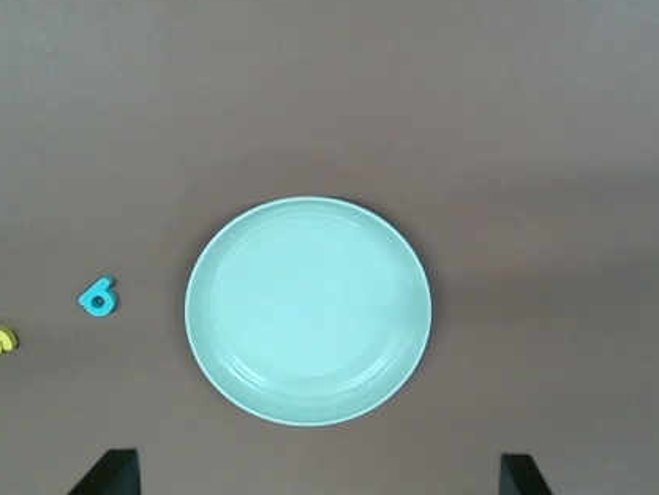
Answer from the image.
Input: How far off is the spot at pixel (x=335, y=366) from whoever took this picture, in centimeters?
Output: about 53cm
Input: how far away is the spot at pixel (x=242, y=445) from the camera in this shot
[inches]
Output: about 22in
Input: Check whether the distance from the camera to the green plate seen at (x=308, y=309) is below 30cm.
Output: no
